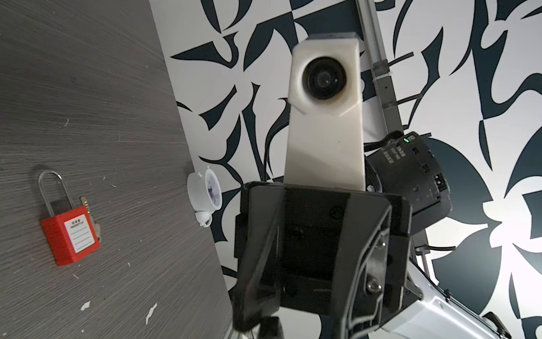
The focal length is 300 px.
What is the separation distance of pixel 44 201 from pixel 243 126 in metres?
0.477

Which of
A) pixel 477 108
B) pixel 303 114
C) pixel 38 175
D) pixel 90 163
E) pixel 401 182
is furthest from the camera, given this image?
pixel 477 108

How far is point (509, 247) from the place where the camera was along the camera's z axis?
2.141ft

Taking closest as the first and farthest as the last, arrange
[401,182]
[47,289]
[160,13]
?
[401,182], [47,289], [160,13]

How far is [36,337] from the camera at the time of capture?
0.782ft

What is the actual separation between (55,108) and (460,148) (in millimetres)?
724

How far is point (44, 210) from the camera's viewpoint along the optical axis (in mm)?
279

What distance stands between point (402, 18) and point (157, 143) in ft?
1.827

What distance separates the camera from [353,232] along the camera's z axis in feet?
0.431

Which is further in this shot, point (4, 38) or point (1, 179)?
point (4, 38)

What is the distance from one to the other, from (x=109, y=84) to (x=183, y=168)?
21.8 centimetres

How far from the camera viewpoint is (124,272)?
1.190 ft

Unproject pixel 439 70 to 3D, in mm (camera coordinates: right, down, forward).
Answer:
(354, -193, 653)

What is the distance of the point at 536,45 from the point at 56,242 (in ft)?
2.849

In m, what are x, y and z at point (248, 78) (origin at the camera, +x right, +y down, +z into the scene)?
(-0.053, -0.197, 0.708)

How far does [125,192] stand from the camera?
0.408 m

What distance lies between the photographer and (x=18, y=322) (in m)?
0.228

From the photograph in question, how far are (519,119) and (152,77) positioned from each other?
29.52 inches

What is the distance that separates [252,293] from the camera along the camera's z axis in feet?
0.358

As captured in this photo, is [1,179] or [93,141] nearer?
[1,179]

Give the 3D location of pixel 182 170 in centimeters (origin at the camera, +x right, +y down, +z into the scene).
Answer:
(-18.2, 0.2, 60.8)

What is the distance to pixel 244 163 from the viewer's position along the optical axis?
2.363 feet
